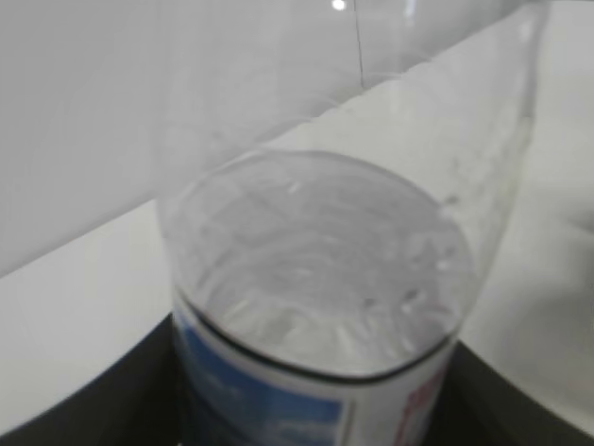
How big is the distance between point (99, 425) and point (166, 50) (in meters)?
0.34

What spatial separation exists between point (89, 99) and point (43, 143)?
44 mm

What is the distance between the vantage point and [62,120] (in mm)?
327

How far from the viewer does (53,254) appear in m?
0.35

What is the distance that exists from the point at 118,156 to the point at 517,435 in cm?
34.9

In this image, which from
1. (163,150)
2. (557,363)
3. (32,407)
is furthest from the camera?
(163,150)

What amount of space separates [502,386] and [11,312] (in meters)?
0.30

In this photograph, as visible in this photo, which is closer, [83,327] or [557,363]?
[557,363]

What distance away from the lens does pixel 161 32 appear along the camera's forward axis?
354 millimetres

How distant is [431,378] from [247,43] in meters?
0.37

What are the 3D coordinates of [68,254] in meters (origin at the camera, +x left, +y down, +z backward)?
(0.167, 0.023, -0.342)

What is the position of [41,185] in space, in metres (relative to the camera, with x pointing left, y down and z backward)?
(0.182, -0.027, -0.332)

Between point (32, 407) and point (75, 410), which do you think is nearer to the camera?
point (75, 410)

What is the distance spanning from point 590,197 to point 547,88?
19.8 centimetres

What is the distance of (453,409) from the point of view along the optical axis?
88 millimetres

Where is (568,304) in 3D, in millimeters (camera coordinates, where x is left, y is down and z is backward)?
(-128, 38, -223)

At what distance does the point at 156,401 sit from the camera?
8.8cm

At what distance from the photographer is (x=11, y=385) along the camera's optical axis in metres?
0.24

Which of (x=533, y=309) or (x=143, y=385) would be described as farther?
(x=533, y=309)

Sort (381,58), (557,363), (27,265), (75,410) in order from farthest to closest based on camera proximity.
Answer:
(381,58) → (27,265) → (557,363) → (75,410)

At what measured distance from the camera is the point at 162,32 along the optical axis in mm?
354

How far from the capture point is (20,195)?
1.066 ft

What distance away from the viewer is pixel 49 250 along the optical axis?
13.85 inches
